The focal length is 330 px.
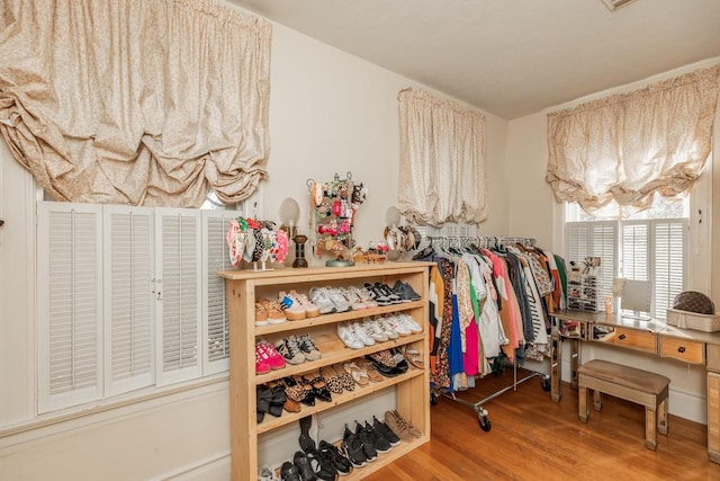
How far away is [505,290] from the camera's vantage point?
2.72 metres

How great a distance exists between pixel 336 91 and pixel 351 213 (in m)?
0.96

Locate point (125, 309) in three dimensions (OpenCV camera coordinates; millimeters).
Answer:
(-1160, 339, 1630)

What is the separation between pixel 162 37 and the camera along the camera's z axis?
172cm

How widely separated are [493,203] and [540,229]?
1.92 feet

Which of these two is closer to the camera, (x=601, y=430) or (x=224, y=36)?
(x=224, y=36)

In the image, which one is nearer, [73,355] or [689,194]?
[73,355]

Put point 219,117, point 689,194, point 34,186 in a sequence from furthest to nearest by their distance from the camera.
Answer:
1. point 689,194
2. point 219,117
3. point 34,186

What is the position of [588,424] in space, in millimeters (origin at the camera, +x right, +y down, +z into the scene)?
(1811, 1450, 2607)

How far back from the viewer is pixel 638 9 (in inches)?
78.8

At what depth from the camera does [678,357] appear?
2352 millimetres

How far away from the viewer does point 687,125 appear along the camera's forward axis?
269 centimetres

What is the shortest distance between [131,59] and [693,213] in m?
4.07

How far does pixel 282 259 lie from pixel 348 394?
3.04 ft

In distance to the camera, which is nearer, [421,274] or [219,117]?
[219,117]

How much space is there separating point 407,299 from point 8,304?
6.84 ft

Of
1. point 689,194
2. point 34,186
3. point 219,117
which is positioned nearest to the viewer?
point 34,186

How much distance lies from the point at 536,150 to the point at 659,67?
1.19 m

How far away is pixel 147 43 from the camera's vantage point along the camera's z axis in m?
1.68

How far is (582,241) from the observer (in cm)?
338

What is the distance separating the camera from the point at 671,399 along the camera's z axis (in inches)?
109

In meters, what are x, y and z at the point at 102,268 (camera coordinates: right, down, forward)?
(-1.22, 0.13, 1.57)

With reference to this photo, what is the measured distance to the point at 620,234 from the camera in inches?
123
